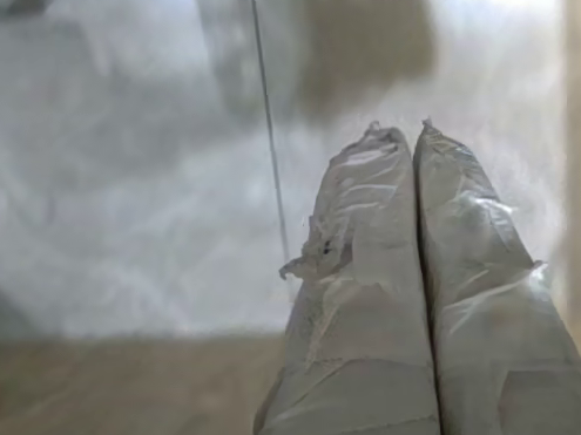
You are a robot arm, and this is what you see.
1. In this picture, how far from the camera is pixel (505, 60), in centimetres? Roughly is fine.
83 centimetres
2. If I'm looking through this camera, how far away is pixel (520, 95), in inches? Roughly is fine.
33 inches
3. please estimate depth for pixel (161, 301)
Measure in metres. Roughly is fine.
1.02 metres
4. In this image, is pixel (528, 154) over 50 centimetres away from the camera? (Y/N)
Y
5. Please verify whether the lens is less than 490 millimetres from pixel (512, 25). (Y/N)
N
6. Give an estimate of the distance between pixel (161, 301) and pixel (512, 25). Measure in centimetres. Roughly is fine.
56 centimetres
